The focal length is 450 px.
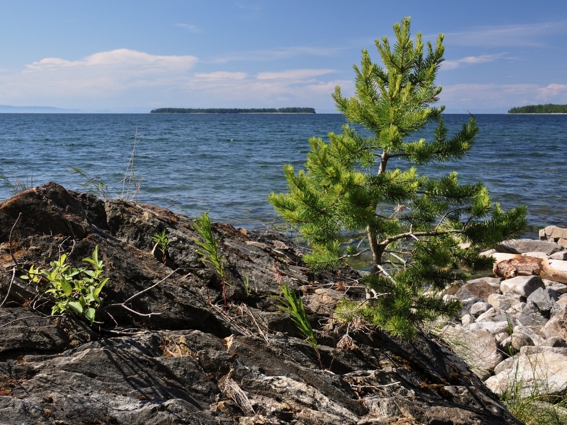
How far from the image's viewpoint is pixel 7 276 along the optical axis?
2.26 m

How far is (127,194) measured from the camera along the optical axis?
152 inches

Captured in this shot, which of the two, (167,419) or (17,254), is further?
(17,254)

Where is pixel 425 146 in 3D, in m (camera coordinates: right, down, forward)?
(1.02, -0.47, 3.25)

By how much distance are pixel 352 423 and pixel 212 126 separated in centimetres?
7779

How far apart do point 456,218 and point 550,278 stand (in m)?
7.22

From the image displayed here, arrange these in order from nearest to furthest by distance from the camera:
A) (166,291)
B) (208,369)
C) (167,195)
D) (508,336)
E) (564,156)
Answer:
(208,369)
(166,291)
(508,336)
(167,195)
(564,156)

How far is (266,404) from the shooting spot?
2059 mm

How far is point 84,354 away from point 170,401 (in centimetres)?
49

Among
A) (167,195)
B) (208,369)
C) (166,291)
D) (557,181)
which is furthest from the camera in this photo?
(557,181)

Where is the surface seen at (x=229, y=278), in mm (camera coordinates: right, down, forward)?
(-344, 423, 2890)

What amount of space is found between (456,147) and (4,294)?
9.55 ft

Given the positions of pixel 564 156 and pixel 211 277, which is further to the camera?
pixel 564 156

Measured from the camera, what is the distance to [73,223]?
2.77 m

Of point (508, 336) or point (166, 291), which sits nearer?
point (166, 291)

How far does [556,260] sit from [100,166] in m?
16.9

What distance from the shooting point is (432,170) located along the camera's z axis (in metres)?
20.1

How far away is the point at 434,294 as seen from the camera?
3.26 meters

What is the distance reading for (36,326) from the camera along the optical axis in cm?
211

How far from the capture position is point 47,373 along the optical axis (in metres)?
1.89

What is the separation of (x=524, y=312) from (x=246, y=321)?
6134mm

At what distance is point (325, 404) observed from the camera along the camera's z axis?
213cm

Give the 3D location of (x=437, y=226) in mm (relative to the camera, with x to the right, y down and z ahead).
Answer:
(1088, 101, 3229)
